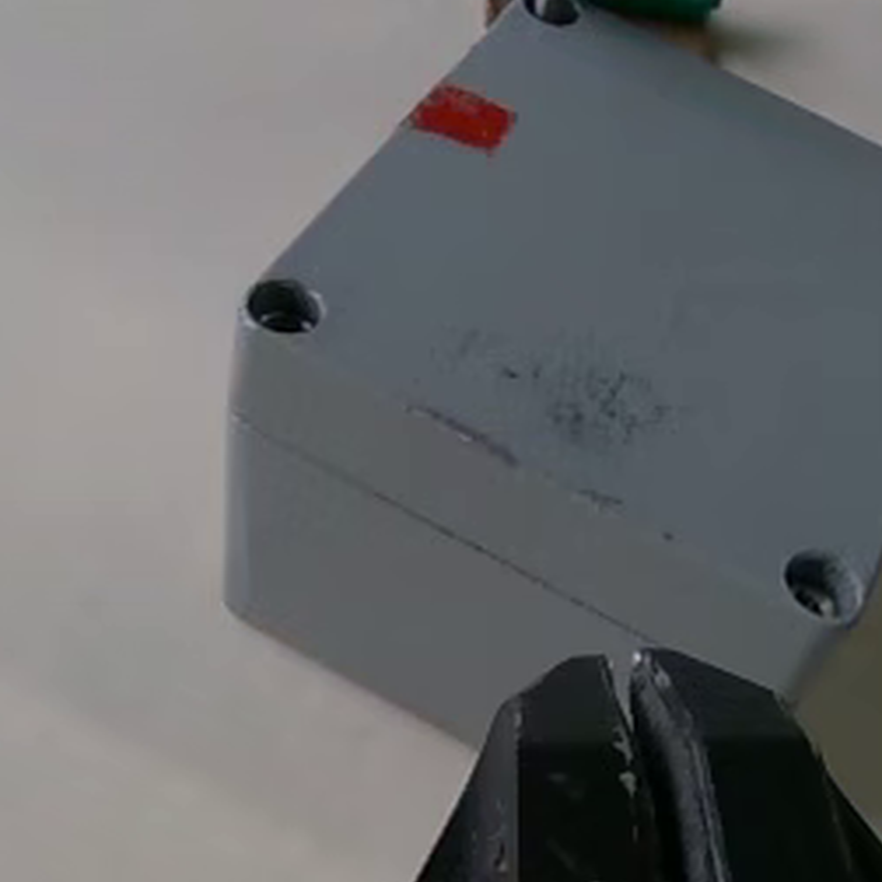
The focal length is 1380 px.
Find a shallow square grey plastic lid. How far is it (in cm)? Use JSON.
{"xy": [635, 271], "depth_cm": 15.8}
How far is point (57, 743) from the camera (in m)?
0.174
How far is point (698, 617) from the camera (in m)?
0.142
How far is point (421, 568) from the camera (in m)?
0.159
